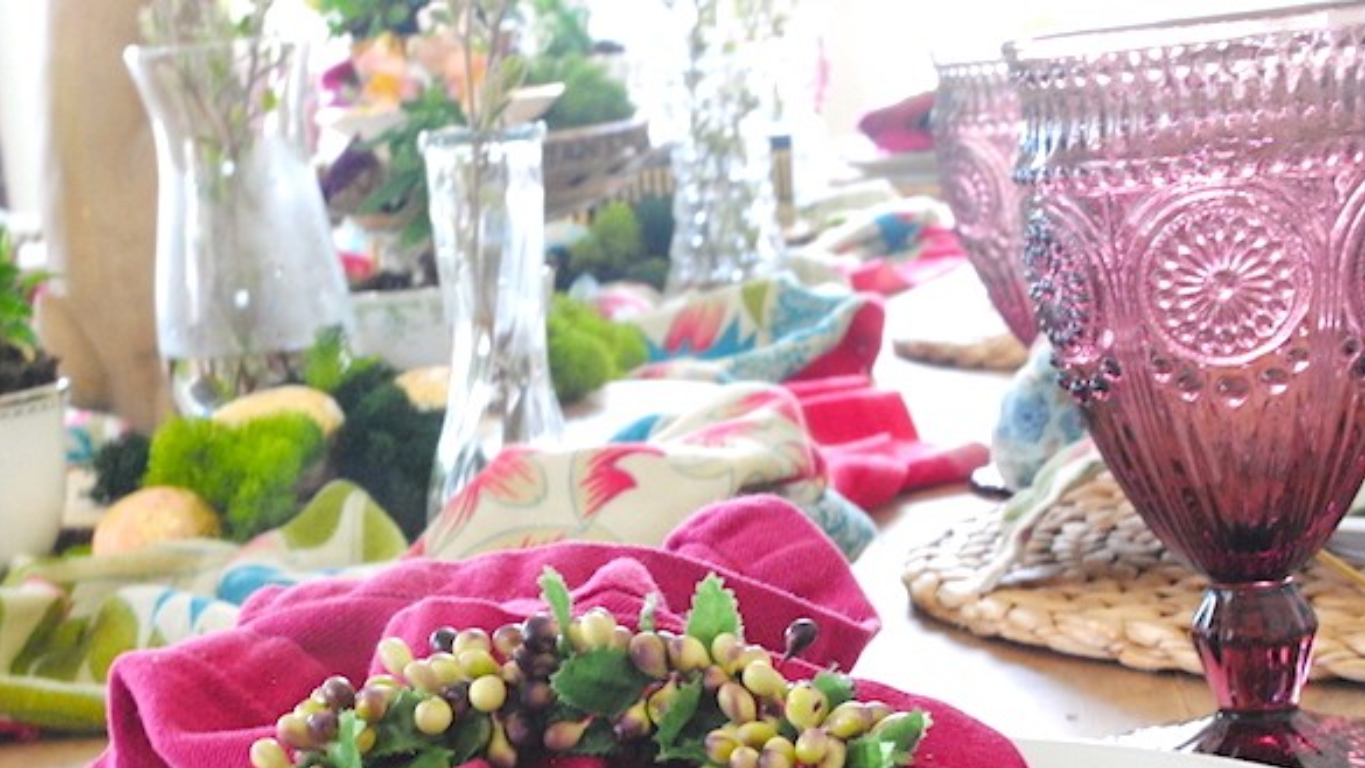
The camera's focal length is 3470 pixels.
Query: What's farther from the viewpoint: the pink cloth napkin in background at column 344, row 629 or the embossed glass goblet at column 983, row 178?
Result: My answer is the embossed glass goblet.
